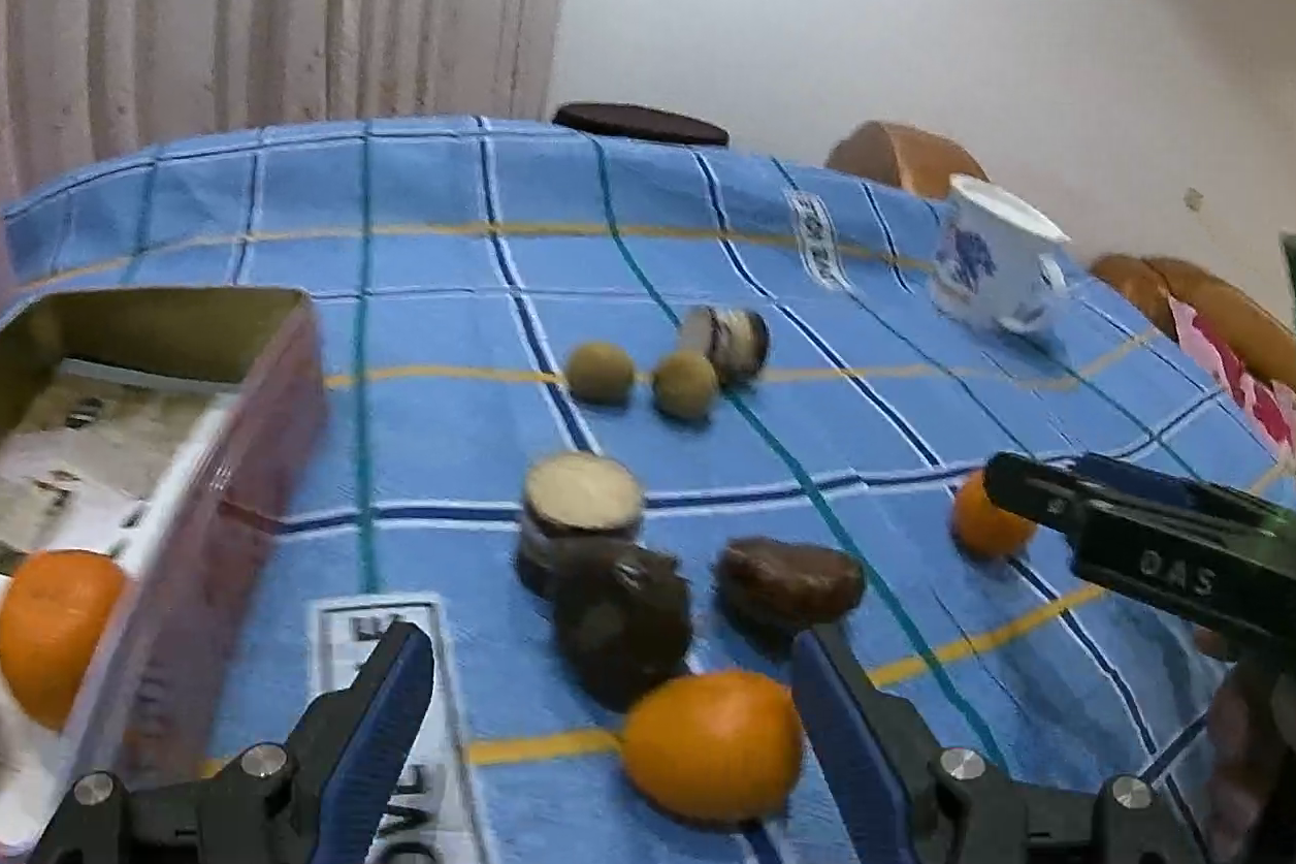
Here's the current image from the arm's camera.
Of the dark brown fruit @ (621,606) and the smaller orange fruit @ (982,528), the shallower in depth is the dark brown fruit.
